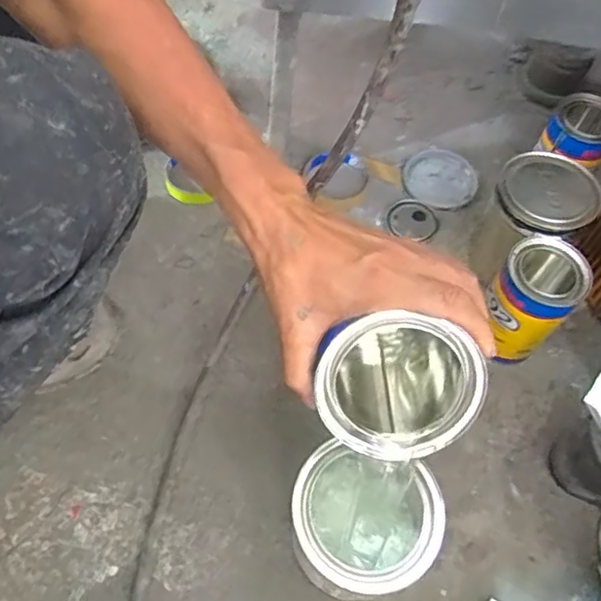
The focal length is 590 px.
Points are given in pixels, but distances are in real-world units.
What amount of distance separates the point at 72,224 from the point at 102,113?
0.179ft

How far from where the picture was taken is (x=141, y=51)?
34.7 cm

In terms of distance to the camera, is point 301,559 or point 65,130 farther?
point 301,559

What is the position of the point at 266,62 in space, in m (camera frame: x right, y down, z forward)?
(-0.051, -0.359, 0.868)

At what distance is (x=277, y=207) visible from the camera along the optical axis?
35.1 centimetres

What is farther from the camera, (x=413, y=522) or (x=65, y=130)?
(x=413, y=522)

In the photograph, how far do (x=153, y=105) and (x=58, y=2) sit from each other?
80 mm

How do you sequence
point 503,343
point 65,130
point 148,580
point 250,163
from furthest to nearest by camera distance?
1. point 503,343
2. point 148,580
3. point 250,163
4. point 65,130

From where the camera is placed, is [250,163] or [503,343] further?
[503,343]

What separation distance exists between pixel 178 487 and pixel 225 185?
322mm

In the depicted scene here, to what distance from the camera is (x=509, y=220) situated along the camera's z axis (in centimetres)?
58.6

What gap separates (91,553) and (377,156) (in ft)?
1.833

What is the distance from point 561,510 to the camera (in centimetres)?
54.8

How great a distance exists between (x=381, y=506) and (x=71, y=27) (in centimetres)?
43.8

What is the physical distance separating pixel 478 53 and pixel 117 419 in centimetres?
69.6

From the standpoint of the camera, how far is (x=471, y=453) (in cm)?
57.9

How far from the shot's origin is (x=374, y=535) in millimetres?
519

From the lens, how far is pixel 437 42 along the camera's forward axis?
0.843m

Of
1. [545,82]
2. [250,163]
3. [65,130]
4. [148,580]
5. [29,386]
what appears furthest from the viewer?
[545,82]

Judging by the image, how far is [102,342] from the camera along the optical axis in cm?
59.0

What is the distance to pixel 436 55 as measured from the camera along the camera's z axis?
33.32 inches

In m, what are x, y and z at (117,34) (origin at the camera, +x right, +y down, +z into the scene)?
(-0.110, -0.160, 0.343)

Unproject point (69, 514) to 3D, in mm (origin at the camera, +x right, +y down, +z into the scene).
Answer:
(-210, 193, 540)
